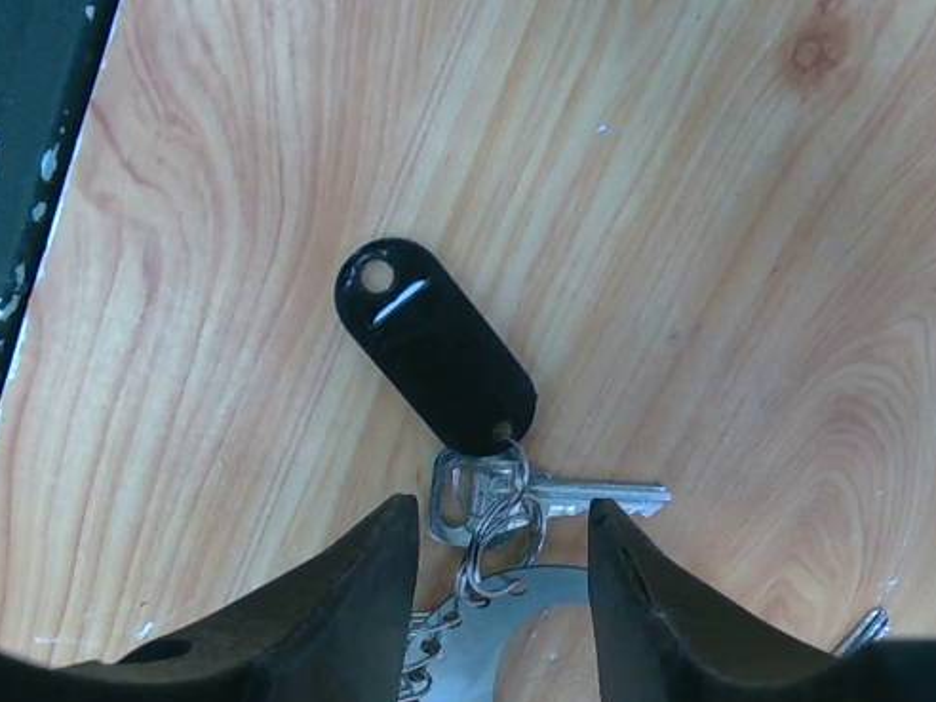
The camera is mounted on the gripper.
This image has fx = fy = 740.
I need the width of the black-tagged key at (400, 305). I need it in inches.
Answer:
0.8 inches.
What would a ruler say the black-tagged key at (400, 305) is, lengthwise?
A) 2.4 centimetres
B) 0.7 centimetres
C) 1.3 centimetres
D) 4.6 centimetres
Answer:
D
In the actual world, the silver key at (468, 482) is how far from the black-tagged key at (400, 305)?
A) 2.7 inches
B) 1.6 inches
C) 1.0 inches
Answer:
B
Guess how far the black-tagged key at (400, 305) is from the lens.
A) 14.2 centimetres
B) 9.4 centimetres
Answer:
A
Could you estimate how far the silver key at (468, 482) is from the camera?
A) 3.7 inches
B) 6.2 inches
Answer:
B
